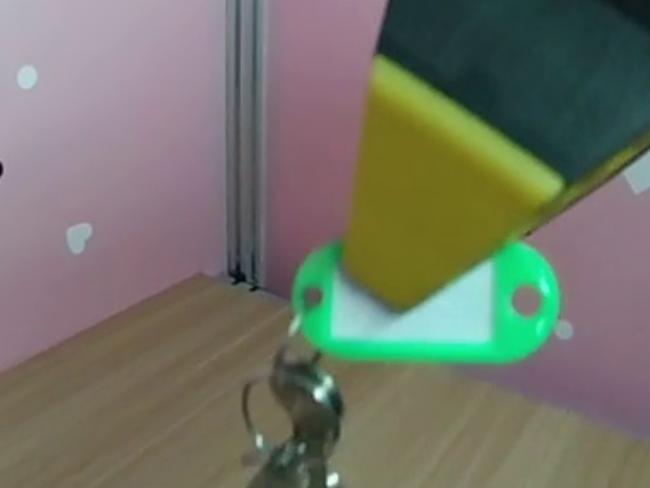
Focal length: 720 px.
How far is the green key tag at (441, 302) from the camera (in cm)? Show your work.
Physical size ≈ 4.9 cm
Edges: (294, 302), (560, 302)
Size in pixels = 560 − 294 = 266 px
Distance = focal length × physical size / size in pixels = 720 × 4.9 / 266 = 13.3 cm
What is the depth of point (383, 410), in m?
0.655
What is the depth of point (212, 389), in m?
0.681
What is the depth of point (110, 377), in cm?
69.5
